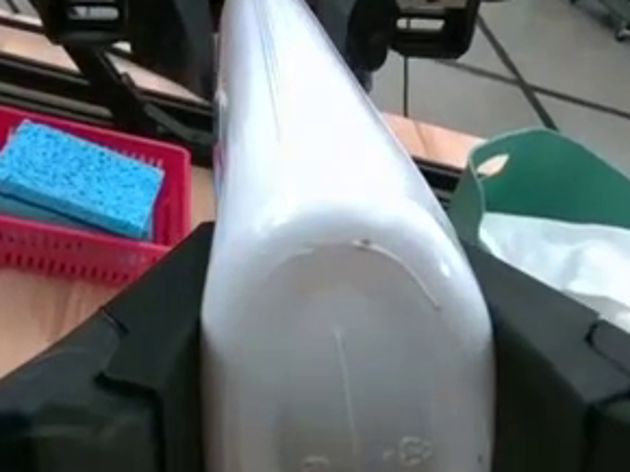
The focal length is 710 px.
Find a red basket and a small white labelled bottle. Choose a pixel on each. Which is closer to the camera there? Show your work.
Red basket: pixel (7, 242), depth ~ 44.9 cm
Small white labelled bottle: pixel (344, 309), depth ~ 7.3 cm
Depths: 7.3 < 44.9
Answer: small white labelled bottle
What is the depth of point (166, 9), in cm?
26.5
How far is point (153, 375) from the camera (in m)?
0.063
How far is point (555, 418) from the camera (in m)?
0.065
